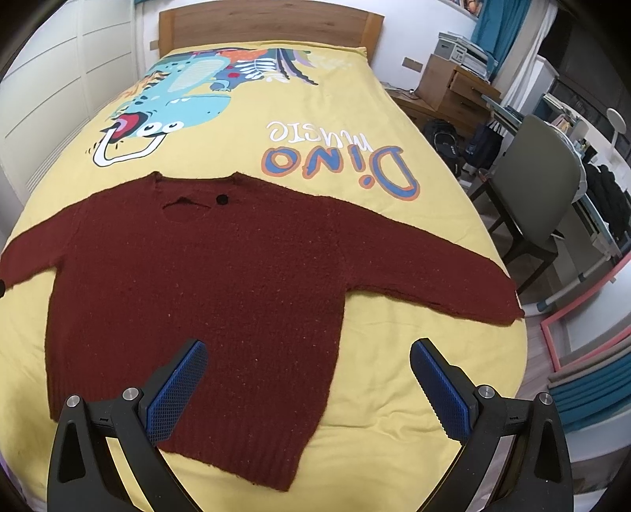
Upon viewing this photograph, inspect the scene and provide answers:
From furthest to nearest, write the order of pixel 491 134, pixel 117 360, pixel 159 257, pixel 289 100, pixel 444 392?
pixel 491 134 > pixel 289 100 > pixel 159 257 > pixel 117 360 > pixel 444 392

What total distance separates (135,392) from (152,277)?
0.885 feet

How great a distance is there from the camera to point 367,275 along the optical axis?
0.329 m

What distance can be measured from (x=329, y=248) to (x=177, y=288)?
0.215 m

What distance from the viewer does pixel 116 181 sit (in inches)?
14.91

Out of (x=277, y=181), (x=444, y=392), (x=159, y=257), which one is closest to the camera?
(x=444, y=392)

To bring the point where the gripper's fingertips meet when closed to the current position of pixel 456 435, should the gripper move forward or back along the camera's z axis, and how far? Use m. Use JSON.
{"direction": "back", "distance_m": 0.070}

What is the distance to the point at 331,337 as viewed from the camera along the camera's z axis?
0.290 metres

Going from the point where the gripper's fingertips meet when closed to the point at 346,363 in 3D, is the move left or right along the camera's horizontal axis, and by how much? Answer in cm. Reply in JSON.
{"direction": "right", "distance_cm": 4.2}

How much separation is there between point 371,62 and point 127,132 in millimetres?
1621

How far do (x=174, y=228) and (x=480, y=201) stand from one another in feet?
5.519

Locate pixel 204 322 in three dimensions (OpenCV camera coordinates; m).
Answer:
(-0.130, 0.065, 0.271)

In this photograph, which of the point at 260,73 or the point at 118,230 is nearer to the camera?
the point at 118,230

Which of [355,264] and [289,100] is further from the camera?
[289,100]

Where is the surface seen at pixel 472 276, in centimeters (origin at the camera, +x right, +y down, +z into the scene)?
(29.2, 1.4, 37.3)

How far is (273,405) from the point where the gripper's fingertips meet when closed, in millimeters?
166

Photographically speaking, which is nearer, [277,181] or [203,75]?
[277,181]

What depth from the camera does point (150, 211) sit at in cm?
33.2

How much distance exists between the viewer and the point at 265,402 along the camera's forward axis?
9.44 inches

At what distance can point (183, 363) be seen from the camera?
0.084 meters

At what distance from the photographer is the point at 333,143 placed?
1.734 feet

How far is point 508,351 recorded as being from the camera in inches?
12.31

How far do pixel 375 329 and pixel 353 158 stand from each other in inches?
15.01

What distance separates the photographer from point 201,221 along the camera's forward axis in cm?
33.6

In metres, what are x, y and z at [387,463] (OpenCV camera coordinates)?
(0.090, 0.230, 0.209)

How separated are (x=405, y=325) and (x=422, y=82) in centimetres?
191.3

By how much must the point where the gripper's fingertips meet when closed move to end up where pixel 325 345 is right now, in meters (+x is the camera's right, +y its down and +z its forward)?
(0.015, 0.056, 0.155)
